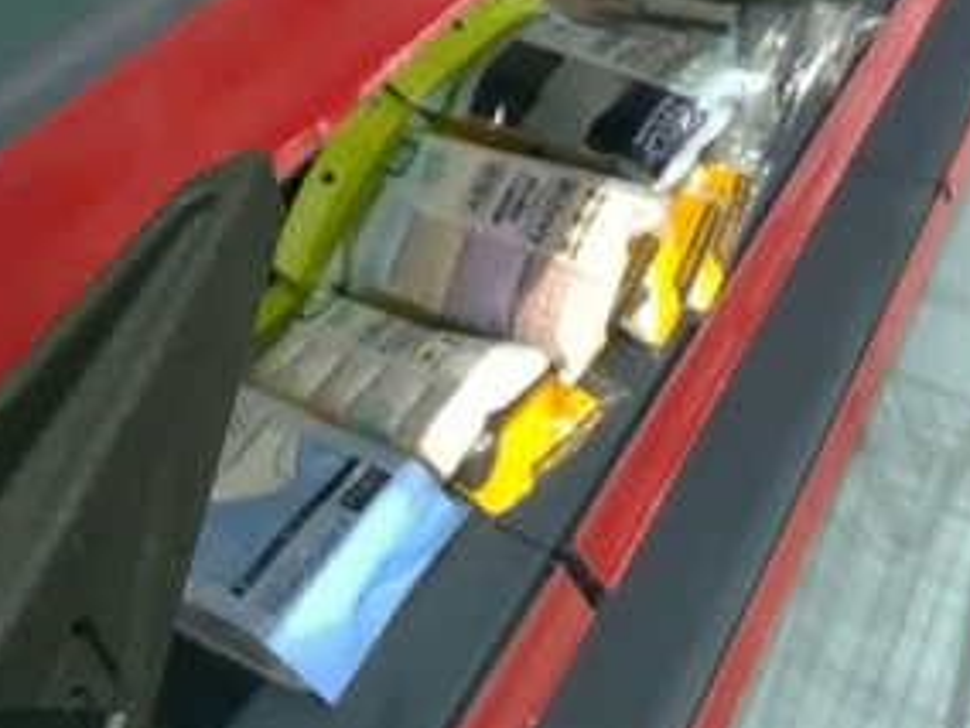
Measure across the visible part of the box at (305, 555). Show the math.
Actual span: about 12.4 cm
Edge pixels: (256, 668), (357, 440)
Apparent span = sqrt((357 - 256)^2 + (668 - 440)^2) = 249 px
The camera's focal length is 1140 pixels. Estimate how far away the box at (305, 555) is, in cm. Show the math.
Depth = focal length * actual span / apparent span = 1140 * 12.4 / 249 = 56.8 cm
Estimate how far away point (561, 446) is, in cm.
66.8
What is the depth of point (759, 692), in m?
1.060
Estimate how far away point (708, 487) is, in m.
1.075
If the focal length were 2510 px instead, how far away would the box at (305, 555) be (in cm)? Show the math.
Depth = focal length * actual span / apparent span = 2510 * 12.4 / 249 = 125.0 cm
